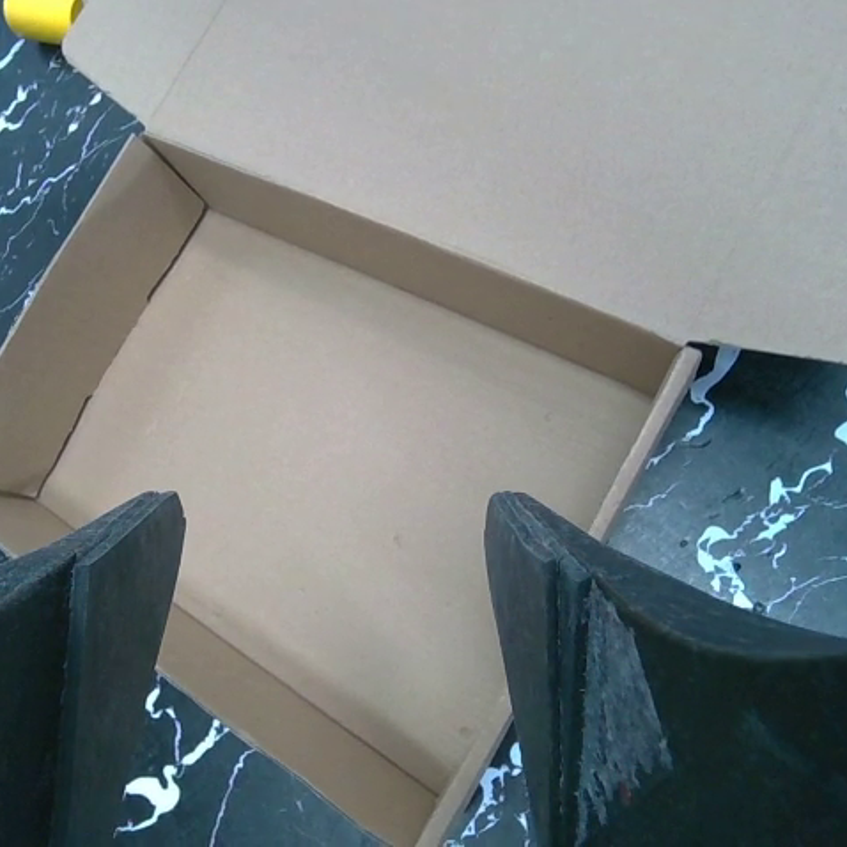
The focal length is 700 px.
Question: Could you work out how far sideways the hand must move to line up with the box near (410, 248)?
Options: 3 cm to the left | 3 cm to the right
Answer: 3 cm to the right

Question: fingertips to the lid near (702, 165) under 8 cm?
Options: No | Yes
Answer: No

Question: How far in the gripper's pointing direction does the box near (410, 248) lie beyond the fingertips?
Options: 9 cm | 15 cm | 6 cm
Answer: 15 cm

